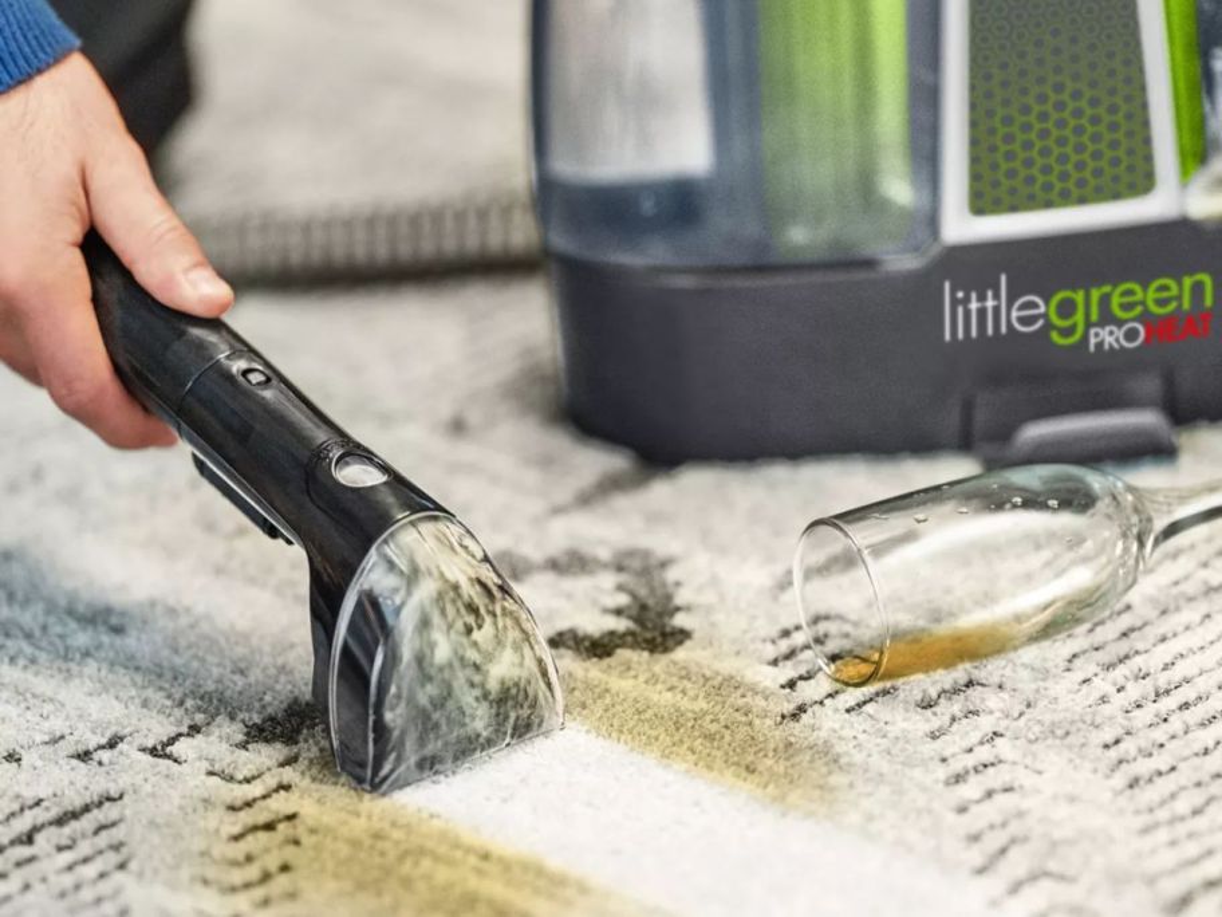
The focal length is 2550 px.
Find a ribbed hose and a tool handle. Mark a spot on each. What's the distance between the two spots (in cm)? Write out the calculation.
Ribbed hose: at (373, 241), depth ~ 146.9 cm
Tool handle: at (245, 421), depth ~ 92.6 cm
Offset across the image ~ 11.1 cm
Depth offset = 146.9 - 92.6 = 54.3 cm
Distance = sqrt(offset across the image**2 + depth offset**2) = sqrt(11.1**2 + 54.3**2) = 55.4 cm
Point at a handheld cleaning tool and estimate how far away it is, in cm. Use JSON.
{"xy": [358, 544], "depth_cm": 87.9}
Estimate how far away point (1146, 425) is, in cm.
112.3
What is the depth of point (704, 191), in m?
1.129
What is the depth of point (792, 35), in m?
1.083
